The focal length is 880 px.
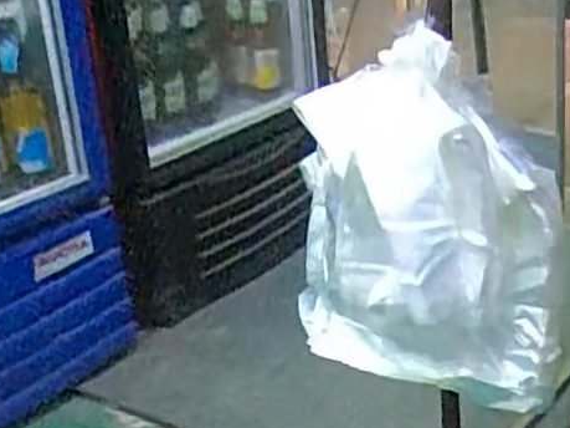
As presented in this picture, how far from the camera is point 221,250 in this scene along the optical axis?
1730 millimetres

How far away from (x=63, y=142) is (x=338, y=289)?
29.35 inches

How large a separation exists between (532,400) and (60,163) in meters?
0.912

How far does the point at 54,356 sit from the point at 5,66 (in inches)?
18.24

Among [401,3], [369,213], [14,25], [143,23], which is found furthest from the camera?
[401,3]

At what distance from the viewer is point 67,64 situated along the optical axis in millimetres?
1437

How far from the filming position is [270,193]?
156.6 cm

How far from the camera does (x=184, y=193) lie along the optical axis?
5.436 feet

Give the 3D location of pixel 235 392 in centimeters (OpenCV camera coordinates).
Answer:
(-8.5, 30.7, 152.0)

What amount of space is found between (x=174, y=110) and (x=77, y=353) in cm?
54.6

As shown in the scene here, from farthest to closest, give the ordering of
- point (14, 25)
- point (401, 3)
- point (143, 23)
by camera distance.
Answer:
1. point (401, 3)
2. point (143, 23)
3. point (14, 25)

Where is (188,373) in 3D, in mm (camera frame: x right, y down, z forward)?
(-175, 290, 1609)

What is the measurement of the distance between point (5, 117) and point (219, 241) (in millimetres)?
468

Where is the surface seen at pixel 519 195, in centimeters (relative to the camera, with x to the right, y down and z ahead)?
(20.5, -1.6, 75.5)

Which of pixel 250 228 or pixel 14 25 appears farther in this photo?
pixel 250 228

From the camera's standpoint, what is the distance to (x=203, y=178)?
1619mm

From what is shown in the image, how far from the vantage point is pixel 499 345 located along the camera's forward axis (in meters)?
0.835

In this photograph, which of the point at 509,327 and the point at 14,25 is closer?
the point at 509,327

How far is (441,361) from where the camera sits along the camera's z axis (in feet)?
2.844

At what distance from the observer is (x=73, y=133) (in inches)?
57.62

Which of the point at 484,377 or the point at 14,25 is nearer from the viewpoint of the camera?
the point at 484,377

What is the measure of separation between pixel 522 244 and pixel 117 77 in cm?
98.5

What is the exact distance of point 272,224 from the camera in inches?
63.64
